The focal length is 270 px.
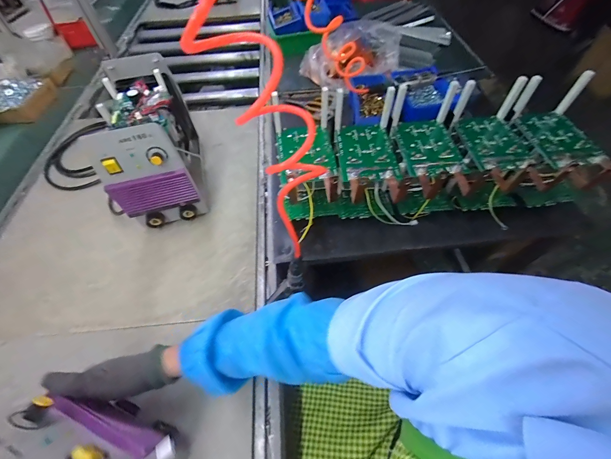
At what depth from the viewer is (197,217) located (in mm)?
641

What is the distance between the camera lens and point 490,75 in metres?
0.86

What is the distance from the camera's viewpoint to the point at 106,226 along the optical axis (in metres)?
0.62

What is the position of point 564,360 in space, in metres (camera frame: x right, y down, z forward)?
(0.127, 0.064, 0.132)

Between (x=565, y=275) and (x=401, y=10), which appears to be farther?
(x=565, y=275)

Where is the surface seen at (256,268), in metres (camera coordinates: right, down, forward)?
(-0.103, 0.082, 0.569)

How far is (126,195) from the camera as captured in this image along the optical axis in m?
0.52

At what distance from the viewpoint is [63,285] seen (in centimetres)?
55.2

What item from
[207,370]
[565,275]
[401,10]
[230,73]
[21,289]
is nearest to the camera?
[207,370]

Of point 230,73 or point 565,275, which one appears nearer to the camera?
point 230,73

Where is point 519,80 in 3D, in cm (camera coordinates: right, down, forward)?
(41.5, -28.7, 52.4)

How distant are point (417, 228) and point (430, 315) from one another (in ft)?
1.33

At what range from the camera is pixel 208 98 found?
95.9 centimetres

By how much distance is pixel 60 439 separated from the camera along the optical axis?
270 mm

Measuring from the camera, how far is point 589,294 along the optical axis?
0.578ft

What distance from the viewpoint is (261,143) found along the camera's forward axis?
0.80 meters

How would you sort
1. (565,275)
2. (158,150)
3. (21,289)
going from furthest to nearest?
(565,275), (21,289), (158,150)

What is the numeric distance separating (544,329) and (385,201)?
0.44 meters

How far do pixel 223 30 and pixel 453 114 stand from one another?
1235 millimetres

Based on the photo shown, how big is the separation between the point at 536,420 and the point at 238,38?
0.37m

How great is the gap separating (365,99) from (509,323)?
30.31 inches

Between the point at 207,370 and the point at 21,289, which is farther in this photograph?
the point at 21,289

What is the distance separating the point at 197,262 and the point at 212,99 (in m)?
0.66
